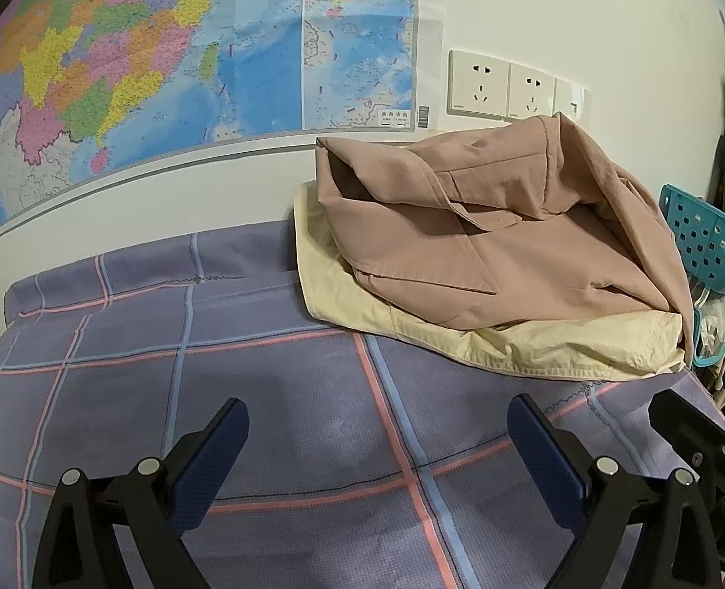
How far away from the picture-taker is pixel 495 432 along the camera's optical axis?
0.242 meters

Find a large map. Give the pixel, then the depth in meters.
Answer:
(141, 81), 0.304 meters

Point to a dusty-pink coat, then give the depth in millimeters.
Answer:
[505,222], 298 millimeters

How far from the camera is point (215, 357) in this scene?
322 millimetres

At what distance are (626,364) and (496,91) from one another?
43.6 cm

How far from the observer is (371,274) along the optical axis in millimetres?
329

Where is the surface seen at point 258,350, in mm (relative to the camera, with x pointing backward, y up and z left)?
(-335, -60, 114)

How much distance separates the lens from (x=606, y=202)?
0.273 metres

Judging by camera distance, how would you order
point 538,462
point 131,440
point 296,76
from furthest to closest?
1. point 296,76
2. point 131,440
3. point 538,462

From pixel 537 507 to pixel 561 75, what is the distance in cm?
63.8

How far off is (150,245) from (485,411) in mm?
476

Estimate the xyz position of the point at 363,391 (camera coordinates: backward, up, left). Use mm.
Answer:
(-291, -90, 0)

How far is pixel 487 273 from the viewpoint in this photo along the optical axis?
29.9 cm

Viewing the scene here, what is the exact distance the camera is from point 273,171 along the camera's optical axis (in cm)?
42.9

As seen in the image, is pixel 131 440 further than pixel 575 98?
No

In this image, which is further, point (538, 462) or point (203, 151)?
point (203, 151)

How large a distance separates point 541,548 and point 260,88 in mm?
592

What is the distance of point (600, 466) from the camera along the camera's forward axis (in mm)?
56

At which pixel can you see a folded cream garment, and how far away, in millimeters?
[479, 336], 306 millimeters

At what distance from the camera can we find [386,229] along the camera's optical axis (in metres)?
0.311
